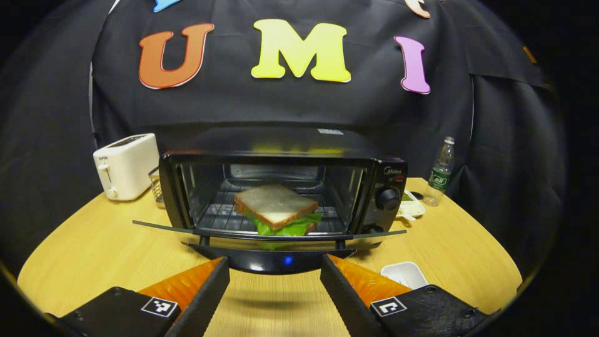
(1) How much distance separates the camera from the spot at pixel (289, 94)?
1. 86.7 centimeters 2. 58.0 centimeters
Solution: 2
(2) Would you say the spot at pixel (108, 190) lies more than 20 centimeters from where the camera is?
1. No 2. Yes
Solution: 2
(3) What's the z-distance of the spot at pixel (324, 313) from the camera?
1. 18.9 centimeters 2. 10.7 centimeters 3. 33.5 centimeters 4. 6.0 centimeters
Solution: 1
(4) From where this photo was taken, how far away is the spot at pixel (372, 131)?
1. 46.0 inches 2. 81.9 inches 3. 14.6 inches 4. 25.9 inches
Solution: 4
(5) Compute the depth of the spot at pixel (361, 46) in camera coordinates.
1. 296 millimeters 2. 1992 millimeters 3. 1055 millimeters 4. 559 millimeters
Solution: 4
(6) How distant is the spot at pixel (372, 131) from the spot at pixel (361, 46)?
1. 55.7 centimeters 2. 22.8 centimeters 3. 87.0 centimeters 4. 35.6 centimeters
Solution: 4
